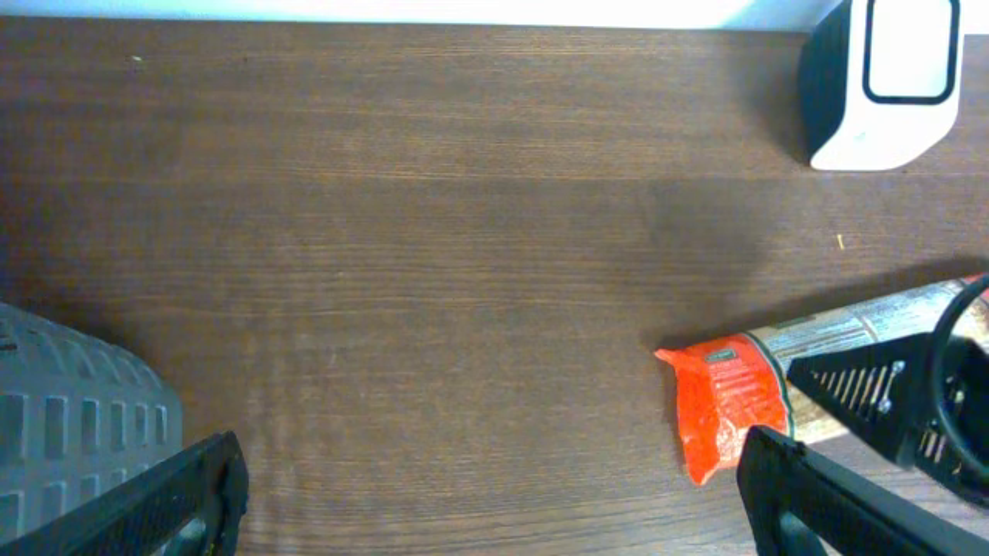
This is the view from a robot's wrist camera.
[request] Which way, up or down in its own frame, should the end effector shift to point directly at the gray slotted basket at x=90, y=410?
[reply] down
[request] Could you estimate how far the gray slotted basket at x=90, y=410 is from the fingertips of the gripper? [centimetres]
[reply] 23.4 centimetres
